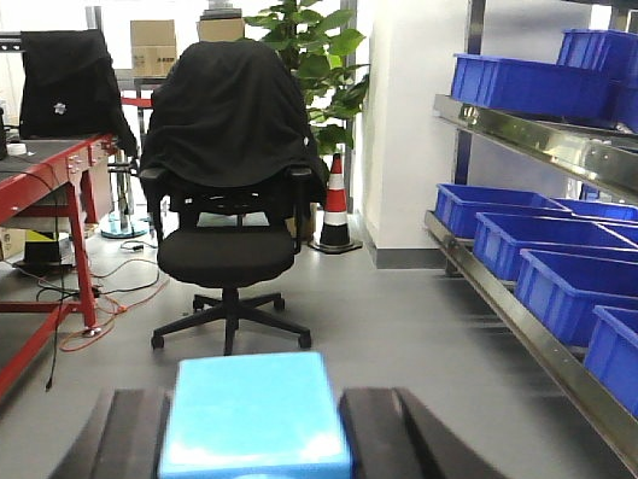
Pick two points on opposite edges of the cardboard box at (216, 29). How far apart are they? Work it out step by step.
True size: about 21.9 cm
Edge pixels: (198, 29), (244, 29)
Size in pixels = 244 - 198 = 46 px
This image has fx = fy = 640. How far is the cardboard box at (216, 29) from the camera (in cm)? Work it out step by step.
Depth = focal length * true size / size in pixels = 640 * 21.9 / 46 = 304.7 cm
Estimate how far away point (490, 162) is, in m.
2.757
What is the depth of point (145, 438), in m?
0.093
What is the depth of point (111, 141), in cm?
266.7
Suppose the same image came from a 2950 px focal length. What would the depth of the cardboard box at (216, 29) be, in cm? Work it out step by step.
Depth = focal length * true size / size in pixels = 2950 * 21.9 / 46 = 1404.5 cm
